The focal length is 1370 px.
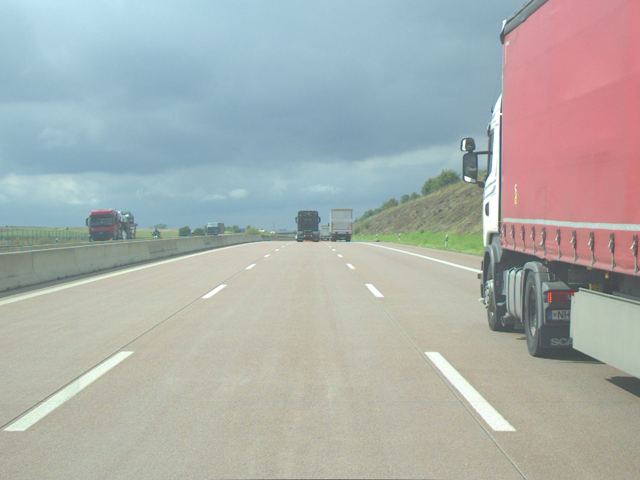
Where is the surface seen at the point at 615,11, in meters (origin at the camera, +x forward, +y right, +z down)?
(11.89, 2.56, -1.98)

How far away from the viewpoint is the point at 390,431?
9.96 meters

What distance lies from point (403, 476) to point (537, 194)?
789 centimetres

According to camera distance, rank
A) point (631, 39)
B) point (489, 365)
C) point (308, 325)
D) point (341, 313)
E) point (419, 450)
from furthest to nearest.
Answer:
point (341, 313), point (308, 325), point (489, 365), point (631, 39), point (419, 450)

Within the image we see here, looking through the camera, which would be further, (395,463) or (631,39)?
(631,39)

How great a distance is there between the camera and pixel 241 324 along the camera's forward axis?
20.0 meters

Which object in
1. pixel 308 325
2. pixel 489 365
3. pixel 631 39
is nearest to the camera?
pixel 631 39

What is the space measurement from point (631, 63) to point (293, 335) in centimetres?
814

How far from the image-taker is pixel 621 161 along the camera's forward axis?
38.1 ft

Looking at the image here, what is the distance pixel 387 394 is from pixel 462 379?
135 centimetres

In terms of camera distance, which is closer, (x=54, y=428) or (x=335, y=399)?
(x=54, y=428)

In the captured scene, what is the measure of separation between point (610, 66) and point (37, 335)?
921 centimetres

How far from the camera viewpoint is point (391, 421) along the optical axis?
412 inches

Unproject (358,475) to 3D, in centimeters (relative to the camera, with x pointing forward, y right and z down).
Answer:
(827, 23, 141)

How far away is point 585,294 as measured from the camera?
13597mm

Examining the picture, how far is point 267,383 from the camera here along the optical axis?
12.8 meters

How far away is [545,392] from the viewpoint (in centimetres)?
1218

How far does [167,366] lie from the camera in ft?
47.0

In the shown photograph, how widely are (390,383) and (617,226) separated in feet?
8.85

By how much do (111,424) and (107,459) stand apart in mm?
1431

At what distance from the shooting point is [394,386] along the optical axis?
500 inches

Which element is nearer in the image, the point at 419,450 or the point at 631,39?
the point at 419,450

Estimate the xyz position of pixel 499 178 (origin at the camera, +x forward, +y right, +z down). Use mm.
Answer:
(19064, 2489, -853)
